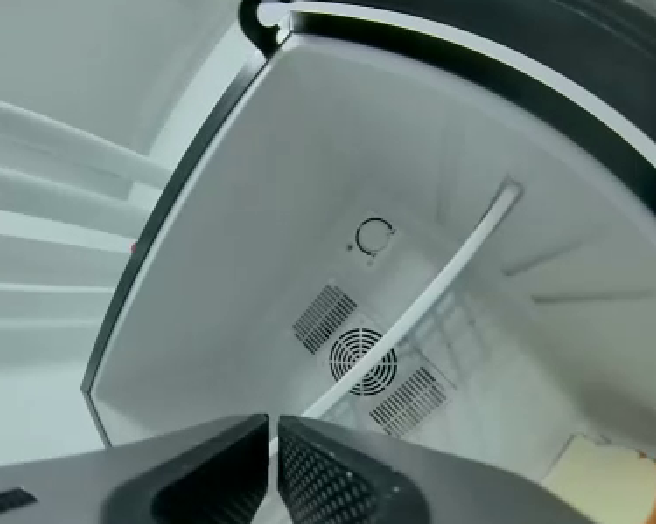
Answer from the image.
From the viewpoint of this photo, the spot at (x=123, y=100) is 47 in away.
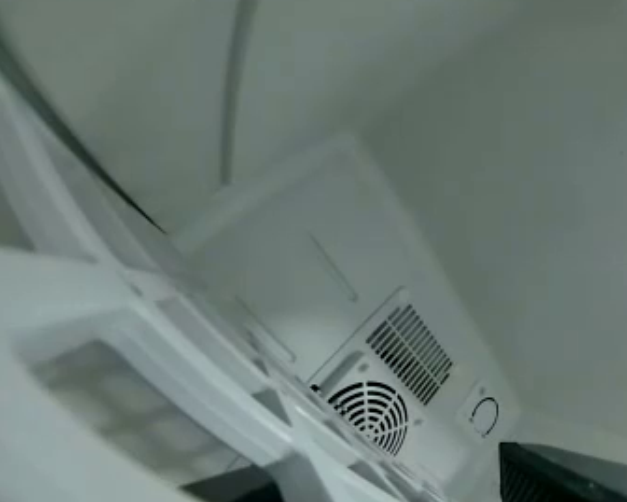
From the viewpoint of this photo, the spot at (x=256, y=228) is 7 in away.
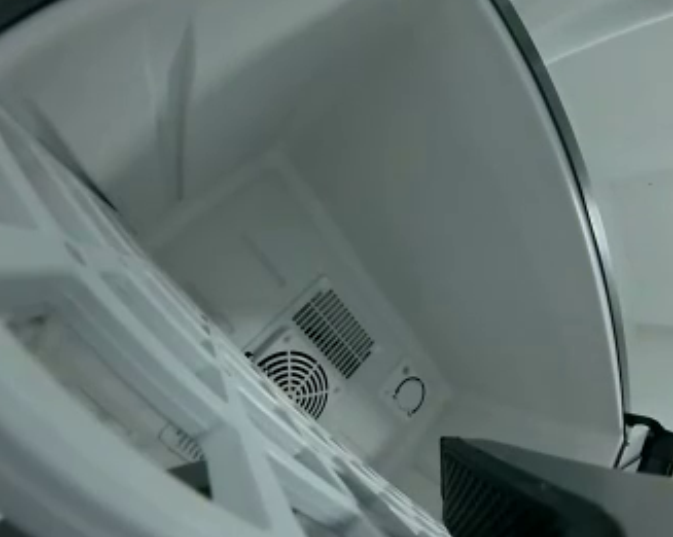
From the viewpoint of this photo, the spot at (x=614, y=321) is 6 in away.
